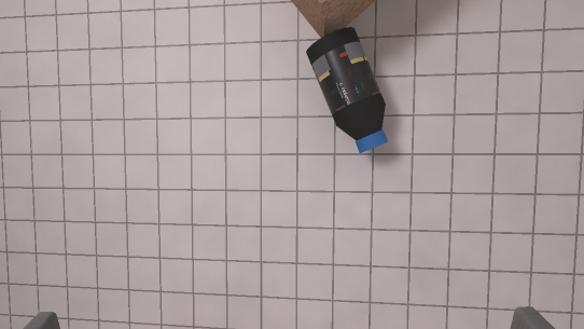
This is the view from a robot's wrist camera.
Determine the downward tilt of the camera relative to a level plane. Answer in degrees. ~84°
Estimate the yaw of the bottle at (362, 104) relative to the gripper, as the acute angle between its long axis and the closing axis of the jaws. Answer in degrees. ~68°
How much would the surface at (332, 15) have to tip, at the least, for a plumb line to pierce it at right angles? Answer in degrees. ~90°
